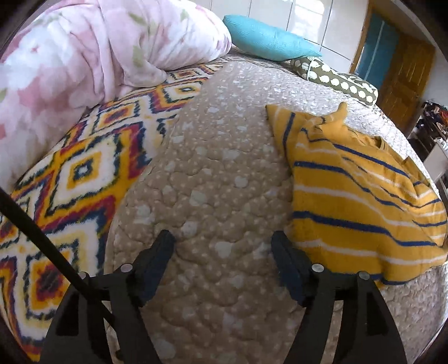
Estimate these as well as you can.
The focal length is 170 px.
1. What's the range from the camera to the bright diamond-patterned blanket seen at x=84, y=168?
Looks like 14 cm.
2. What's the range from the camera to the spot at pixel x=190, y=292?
Looks like 9 cm.
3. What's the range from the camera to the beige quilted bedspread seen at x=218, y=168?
Looks like 15 cm.
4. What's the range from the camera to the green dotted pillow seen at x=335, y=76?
Looks like 45 cm.
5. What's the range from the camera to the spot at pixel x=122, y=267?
Looks like 7 cm.
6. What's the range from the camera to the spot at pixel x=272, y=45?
Looks like 46 cm.
